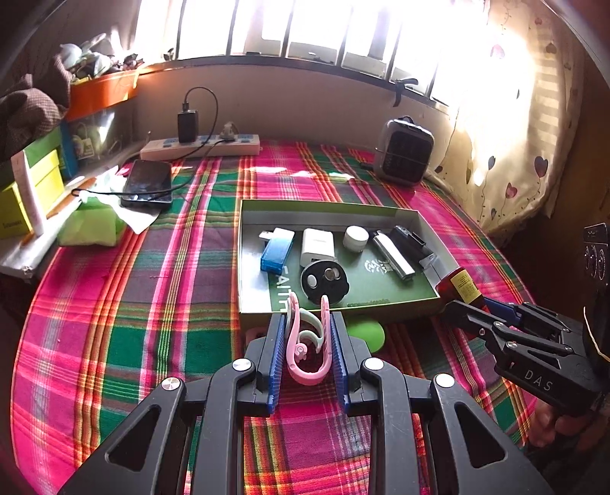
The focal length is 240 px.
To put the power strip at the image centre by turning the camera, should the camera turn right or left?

left

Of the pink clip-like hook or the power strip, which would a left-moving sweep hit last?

the power strip

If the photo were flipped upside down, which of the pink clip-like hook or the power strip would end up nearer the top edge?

the pink clip-like hook

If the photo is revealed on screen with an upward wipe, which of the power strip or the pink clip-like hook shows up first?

the pink clip-like hook

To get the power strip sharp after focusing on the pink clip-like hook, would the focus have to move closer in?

no

